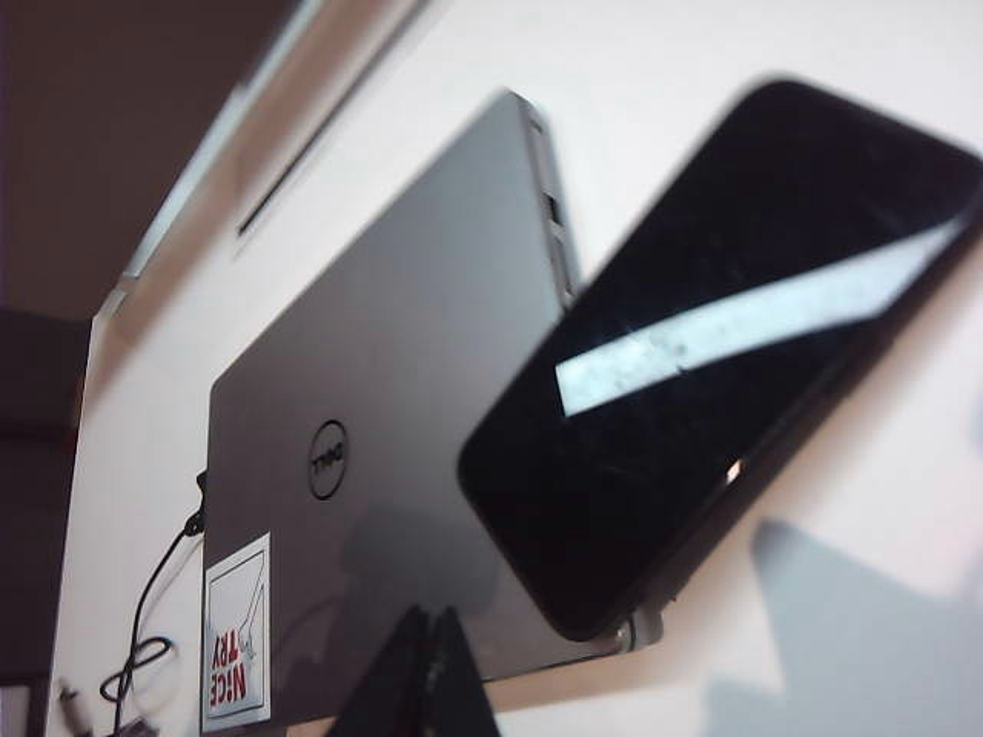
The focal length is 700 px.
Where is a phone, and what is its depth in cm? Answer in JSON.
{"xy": [707, 353], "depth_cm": 19.5}
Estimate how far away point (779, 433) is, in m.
0.177
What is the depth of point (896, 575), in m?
0.168
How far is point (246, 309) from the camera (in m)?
0.544
